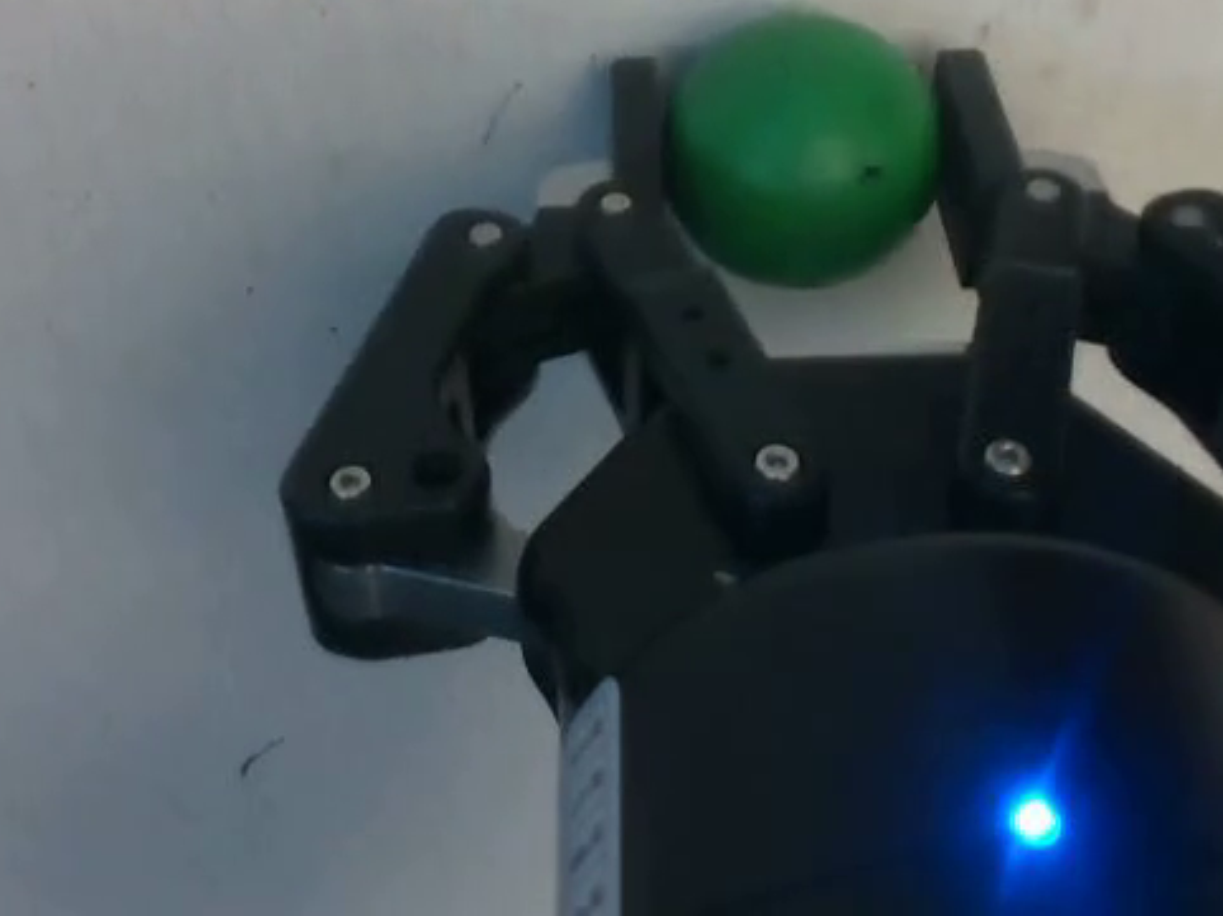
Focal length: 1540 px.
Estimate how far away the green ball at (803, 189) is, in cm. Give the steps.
Actual size ≈ 4.2 cm
Opposite edges: (803, 11), (803, 287)
Size in the image = 287 − 11 = 276 px
Depth = focal length × actual size / size in the image = 1540 × 4.2 / 276 = 23.4 cm
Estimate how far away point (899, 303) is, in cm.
28.5
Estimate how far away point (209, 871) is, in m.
0.375
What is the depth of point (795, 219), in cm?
22.6
